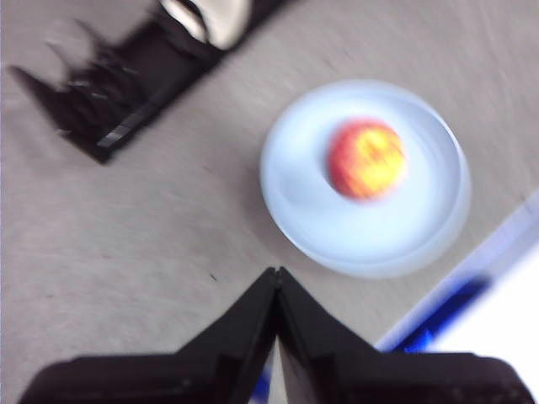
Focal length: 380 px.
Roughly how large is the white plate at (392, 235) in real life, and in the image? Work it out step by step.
Physical size: about 22.7 cm
Opposite edges: (319, 88), (410, 270)
Apparent size = sqrt((410 - 319)^2 + (270 - 88)^2) = 203 px
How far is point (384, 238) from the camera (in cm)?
38.1
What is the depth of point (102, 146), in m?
0.440
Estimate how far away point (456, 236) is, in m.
0.377
